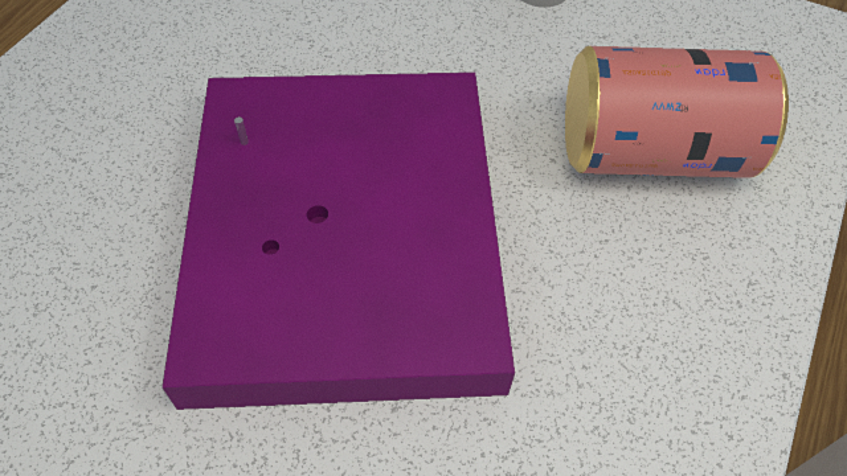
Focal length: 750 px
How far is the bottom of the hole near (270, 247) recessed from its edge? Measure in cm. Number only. 1
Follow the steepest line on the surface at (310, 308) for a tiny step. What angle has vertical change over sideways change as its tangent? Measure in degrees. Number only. 0
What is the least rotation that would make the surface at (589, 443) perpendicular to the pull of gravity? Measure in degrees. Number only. 0
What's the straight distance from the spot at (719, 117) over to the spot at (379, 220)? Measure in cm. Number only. 19
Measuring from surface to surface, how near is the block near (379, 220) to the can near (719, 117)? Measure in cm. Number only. 5
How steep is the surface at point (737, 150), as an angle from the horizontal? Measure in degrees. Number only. 76
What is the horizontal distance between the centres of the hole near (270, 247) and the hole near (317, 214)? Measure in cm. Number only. 3
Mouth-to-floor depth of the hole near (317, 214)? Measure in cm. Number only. 1
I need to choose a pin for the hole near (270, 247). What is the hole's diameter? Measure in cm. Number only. 1
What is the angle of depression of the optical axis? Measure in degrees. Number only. 56
